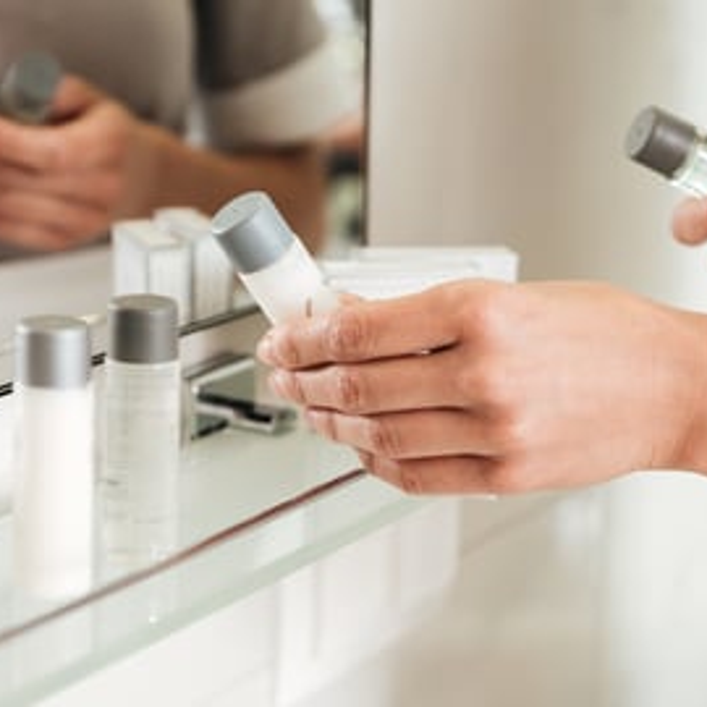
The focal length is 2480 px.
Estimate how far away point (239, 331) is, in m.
0.929
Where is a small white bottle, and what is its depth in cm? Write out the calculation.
Location: (53, 456)
Edges: (53, 315), (53, 598)
Apparent span = 598 − 315 = 283 px
Physical span ≈ 8.4 cm
Distance from the camera = focal length × physical span / apparent span = 2480 × 8.4 / 283 = 73.6 cm
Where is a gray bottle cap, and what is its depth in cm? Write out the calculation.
Location: (252, 231)
Edges: (226, 205), (276, 260)
Apparent span = √((276 − 226)² + (260 − 205)²) = 74 px
Physical span ≈ 2.2 cm
Distance from the camera = focal length × physical span / apparent span = 2480 × 2.2 / 74 = 73.7 cm
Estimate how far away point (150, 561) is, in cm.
78.1
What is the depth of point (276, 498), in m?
0.848
